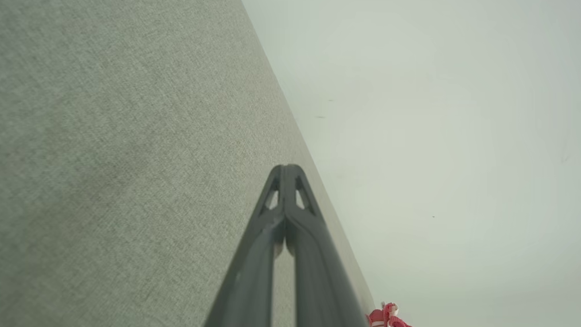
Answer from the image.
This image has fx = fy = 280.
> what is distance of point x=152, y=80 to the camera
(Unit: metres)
0.150 m
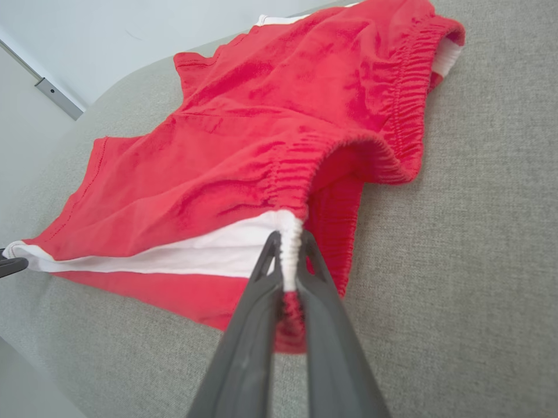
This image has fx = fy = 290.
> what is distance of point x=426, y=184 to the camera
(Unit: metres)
0.129 m
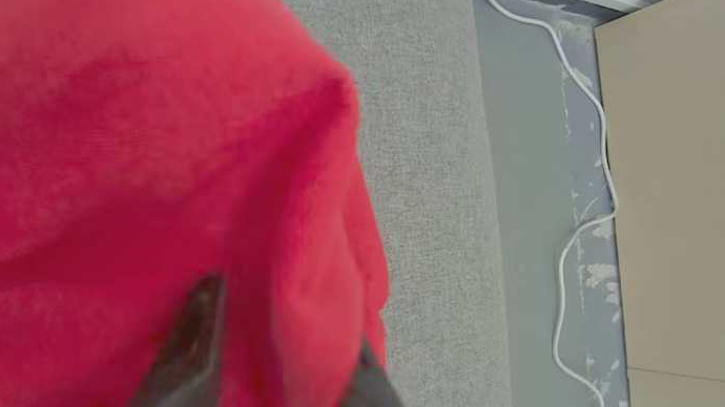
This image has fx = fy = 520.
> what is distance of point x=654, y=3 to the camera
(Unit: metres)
0.835 m
